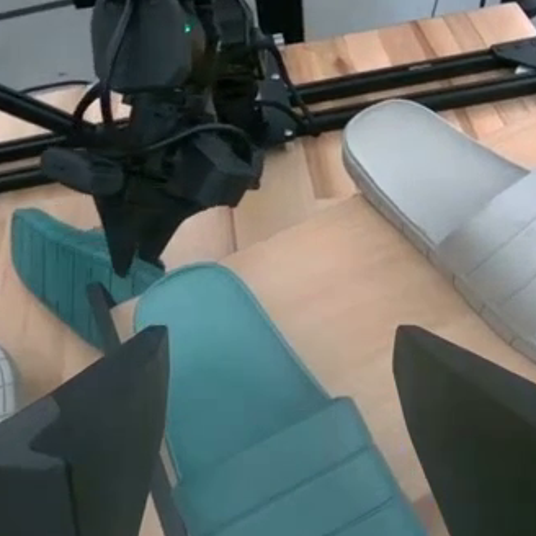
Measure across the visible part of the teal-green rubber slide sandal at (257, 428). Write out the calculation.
Real size ≈ 9.0 cm
Opposite edges: (175, 475), (325, 391)
Apparent size = √((325 - 175)² + (475 - 391)²) = 172 px
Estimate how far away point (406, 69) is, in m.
0.662
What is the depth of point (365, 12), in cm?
210.9
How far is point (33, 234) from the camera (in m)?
0.547
